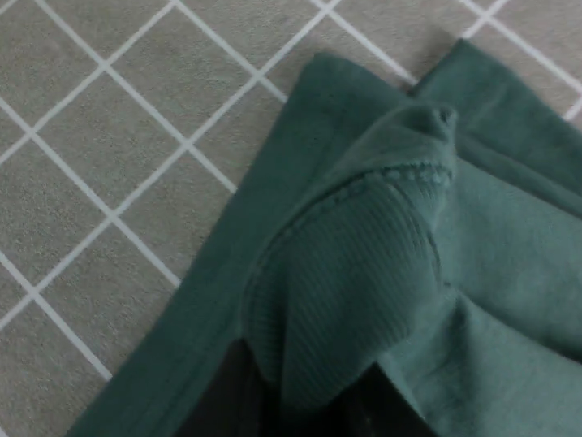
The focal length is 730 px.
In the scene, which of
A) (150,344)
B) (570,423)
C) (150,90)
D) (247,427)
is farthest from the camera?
(150,90)

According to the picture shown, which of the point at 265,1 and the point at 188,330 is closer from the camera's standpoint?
the point at 188,330

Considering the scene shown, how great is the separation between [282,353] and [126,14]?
0.796ft

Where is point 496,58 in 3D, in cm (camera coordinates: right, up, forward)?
(8.1, 6.3, 29.4)

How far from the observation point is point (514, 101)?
0.284 meters

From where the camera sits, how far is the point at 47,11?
0.310 m

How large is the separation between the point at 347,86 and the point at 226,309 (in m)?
0.097

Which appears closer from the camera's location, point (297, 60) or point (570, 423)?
point (570, 423)

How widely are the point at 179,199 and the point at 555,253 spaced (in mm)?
138

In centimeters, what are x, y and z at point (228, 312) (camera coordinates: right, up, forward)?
(-2.3, -3.4, 26.7)

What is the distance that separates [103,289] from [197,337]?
42mm

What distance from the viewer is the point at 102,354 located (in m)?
0.270

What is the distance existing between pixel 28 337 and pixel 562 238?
195 millimetres

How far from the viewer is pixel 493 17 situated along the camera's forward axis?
0.300 metres

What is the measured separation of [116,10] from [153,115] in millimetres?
52

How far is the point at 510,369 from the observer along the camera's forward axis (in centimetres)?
24.1

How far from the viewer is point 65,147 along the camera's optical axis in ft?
0.962

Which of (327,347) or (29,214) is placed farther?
(29,214)

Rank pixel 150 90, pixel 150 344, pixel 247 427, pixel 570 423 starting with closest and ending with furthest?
pixel 247 427
pixel 570 423
pixel 150 344
pixel 150 90

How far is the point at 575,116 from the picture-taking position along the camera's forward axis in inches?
11.30

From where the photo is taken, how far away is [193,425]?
8.8 centimetres

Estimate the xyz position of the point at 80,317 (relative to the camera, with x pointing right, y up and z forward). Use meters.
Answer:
(-0.078, -0.037, 0.274)

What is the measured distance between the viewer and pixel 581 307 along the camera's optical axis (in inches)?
9.82
